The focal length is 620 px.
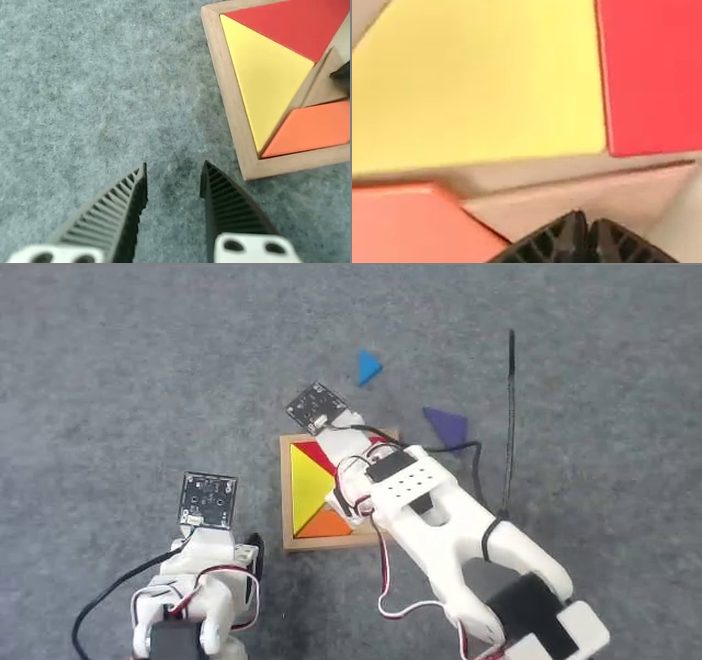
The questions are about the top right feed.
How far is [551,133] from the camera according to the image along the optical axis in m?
0.127

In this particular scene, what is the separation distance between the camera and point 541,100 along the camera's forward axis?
0.416 feet

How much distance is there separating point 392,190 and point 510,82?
33mm

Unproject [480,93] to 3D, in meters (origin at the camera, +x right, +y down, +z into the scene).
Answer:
(-0.009, -0.008, 0.128)

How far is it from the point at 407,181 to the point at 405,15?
0.114 ft

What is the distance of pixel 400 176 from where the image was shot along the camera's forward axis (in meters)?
0.135

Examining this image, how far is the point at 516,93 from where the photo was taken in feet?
0.418

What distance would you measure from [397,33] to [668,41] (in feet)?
0.178

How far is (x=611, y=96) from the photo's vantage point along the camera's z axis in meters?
0.124

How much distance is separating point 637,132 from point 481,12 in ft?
0.129

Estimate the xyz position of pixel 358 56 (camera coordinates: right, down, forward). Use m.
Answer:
(-0.033, -0.015, 0.130)

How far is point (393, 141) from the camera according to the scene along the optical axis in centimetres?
13.2

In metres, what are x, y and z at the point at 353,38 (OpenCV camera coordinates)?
(-0.034, -0.019, 0.130)

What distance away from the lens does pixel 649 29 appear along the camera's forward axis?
4.80 inches

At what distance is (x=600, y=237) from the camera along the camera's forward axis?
116 millimetres

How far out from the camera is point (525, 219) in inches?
5.20

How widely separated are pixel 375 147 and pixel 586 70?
46 mm

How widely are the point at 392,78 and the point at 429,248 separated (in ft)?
0.119
